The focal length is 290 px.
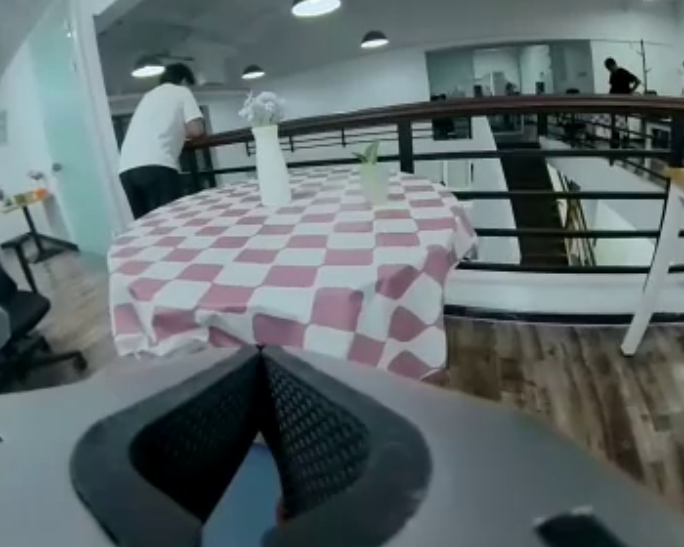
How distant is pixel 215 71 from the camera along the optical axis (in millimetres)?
4641

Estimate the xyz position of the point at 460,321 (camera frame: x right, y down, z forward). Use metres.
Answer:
(0.574, 0.242, 1.488)

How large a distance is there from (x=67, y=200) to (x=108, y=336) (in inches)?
66.91

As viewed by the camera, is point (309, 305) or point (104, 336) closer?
point (309, 305)

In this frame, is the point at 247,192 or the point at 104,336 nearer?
the point at 247,192

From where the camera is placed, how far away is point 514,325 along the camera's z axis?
55.38 inches

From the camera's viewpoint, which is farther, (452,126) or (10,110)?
(452,126)

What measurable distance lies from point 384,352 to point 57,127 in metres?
2.978

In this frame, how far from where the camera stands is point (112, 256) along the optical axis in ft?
1.922

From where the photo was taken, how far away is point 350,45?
4.491 m

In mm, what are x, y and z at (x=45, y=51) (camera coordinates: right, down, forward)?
(-2394, -1738, 1174)

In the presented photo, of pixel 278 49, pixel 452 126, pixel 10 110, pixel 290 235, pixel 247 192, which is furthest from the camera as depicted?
pixel 452 126

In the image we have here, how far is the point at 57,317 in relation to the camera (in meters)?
1.500

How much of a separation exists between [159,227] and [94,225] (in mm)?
2022

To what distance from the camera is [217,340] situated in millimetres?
468

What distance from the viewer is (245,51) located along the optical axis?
15.535 ft

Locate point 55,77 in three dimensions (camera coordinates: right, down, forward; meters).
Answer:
(-2.261, -1.490, 1.288)

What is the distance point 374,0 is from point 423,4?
865 millimetres

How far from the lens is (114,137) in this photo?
163.1cm

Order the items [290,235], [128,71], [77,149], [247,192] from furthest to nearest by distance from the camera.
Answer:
[128,71] > [77,149] > [247,192] > [290,235]

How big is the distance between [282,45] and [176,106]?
4.749m

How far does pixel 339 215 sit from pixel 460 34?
220.92 inches

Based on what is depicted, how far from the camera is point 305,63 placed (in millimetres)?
4813
